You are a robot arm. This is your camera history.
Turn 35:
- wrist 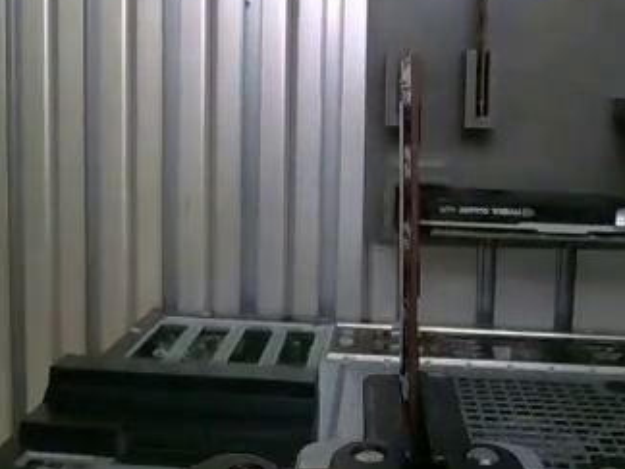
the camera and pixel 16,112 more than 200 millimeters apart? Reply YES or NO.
YES
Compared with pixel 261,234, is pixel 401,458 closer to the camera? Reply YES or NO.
YES
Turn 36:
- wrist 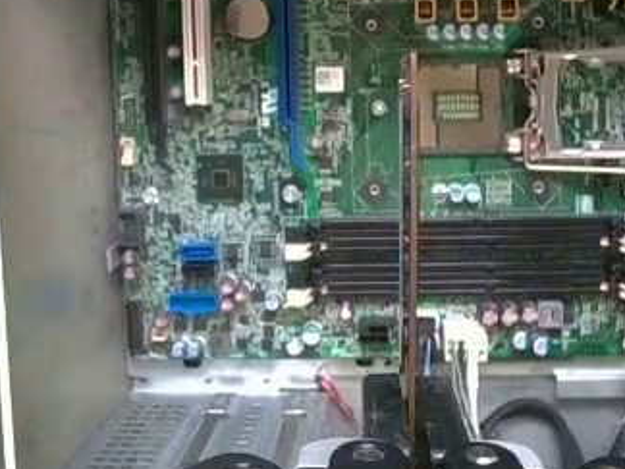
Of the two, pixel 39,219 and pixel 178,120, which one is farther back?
pixel 178,120
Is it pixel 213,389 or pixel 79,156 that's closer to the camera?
pixel 79,156
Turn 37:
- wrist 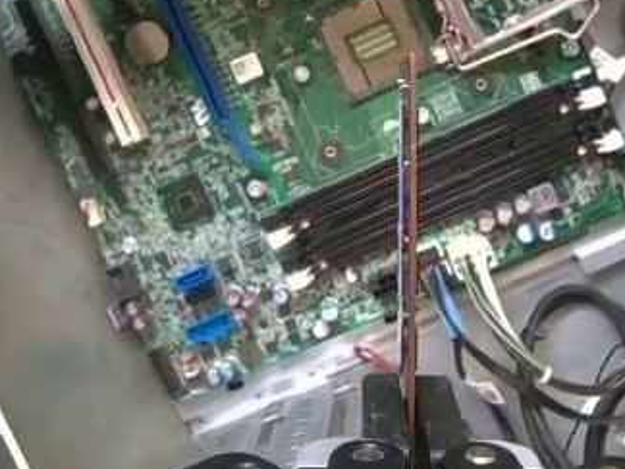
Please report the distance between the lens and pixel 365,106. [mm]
347
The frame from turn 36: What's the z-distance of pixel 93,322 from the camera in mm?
343
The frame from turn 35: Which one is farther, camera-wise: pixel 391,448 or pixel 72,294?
pixel 72,294
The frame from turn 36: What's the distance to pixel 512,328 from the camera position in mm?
357
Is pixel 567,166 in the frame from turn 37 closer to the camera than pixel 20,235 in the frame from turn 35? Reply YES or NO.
YES
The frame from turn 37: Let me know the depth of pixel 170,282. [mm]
371
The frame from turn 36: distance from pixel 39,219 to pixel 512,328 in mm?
212
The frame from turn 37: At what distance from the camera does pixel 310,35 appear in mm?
344
